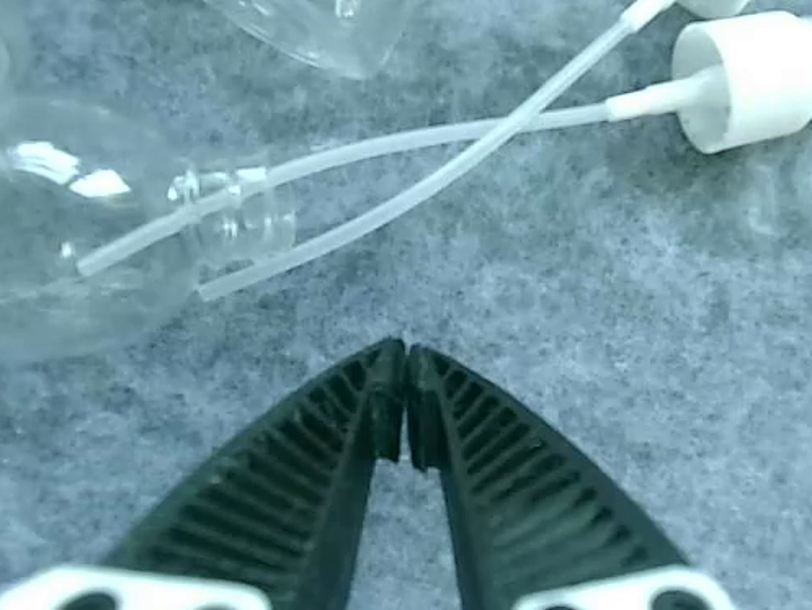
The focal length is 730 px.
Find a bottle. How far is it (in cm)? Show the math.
Location: (28, 183)
Edges: (83, 105), (112, 344)
Span in pixels = sqrt((112 - 83)**2 + (344 - 105)**2) = 241 px
Real span ~ 4.6 cm
Depth = focal length * real span / span in pixels = 730 * 4.6 / 241 = 13.9 cm
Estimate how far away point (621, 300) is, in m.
0.14
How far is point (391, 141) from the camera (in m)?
0.14
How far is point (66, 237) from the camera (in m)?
0.14
